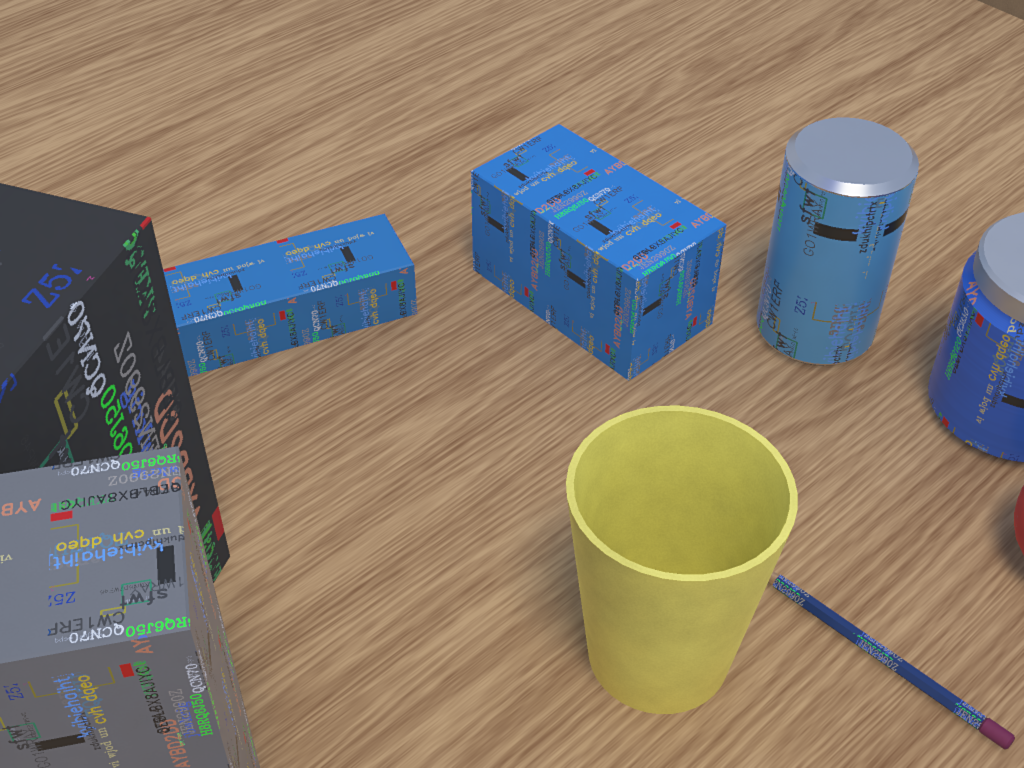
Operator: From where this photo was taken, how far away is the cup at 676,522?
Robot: Around 596 millimetres.
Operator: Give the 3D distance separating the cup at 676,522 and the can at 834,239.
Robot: Around 179 millimetres.
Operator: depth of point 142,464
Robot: Around 416 millimetres.
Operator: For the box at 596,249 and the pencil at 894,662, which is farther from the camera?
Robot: The box.
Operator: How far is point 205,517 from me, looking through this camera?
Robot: Around 608 millimetres.
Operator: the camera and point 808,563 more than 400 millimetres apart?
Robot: Yep.
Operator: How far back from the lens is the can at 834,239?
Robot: Around 675 millimetres.
